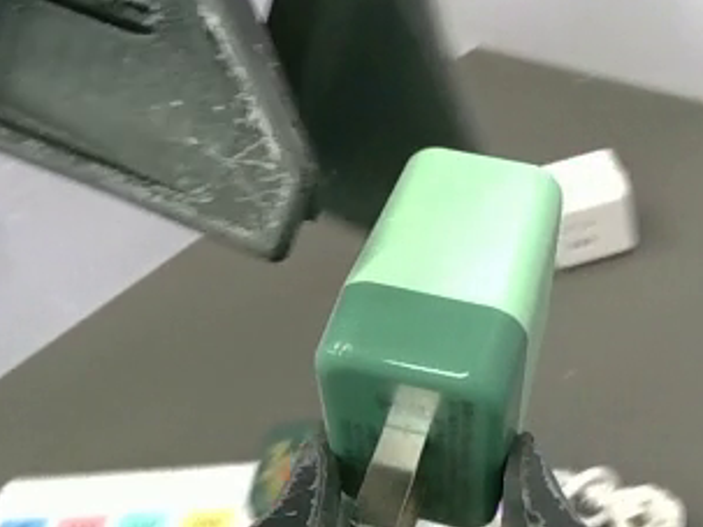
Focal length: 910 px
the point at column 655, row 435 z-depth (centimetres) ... 50
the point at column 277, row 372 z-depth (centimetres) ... 64
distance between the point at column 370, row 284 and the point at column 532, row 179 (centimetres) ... 3
